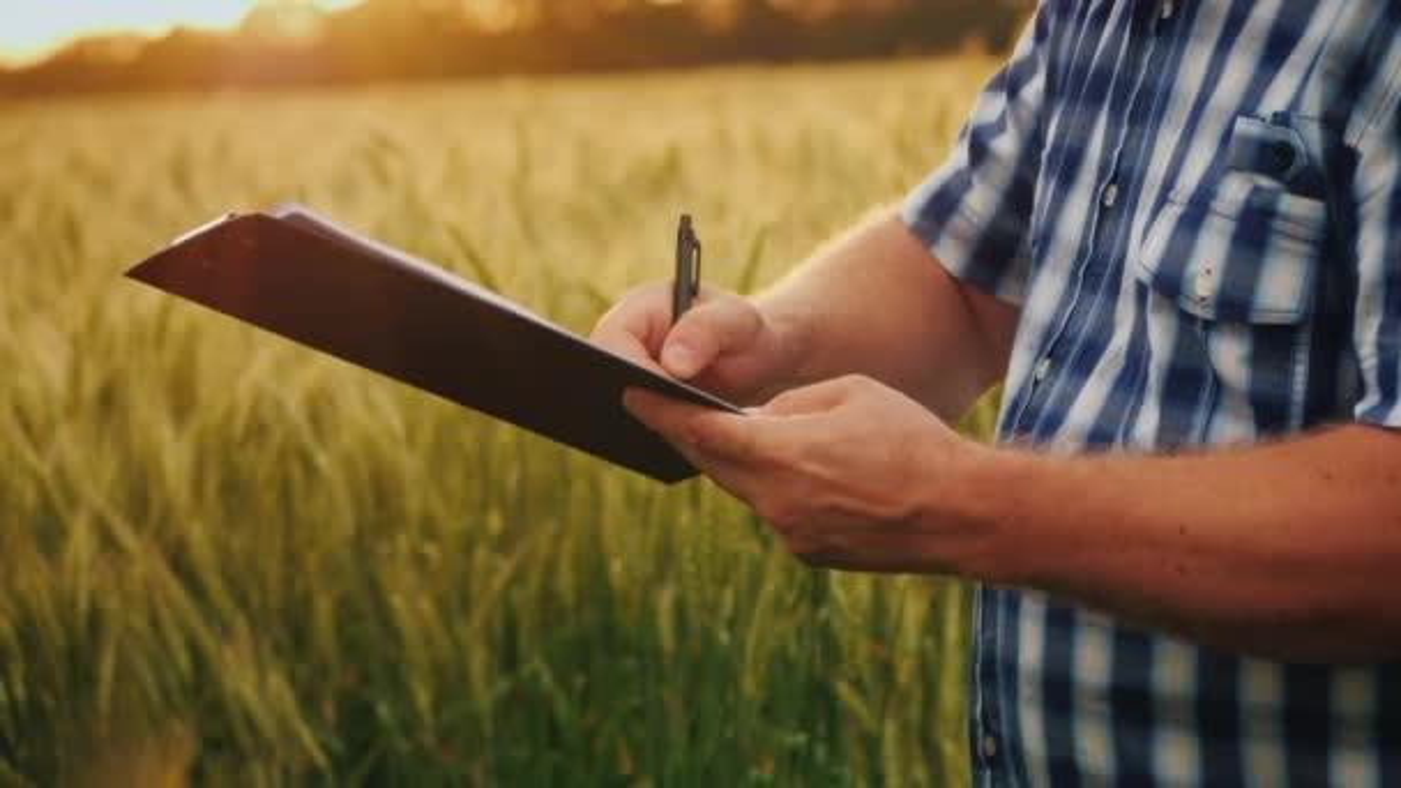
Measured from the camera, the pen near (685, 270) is 131 centimetres away.
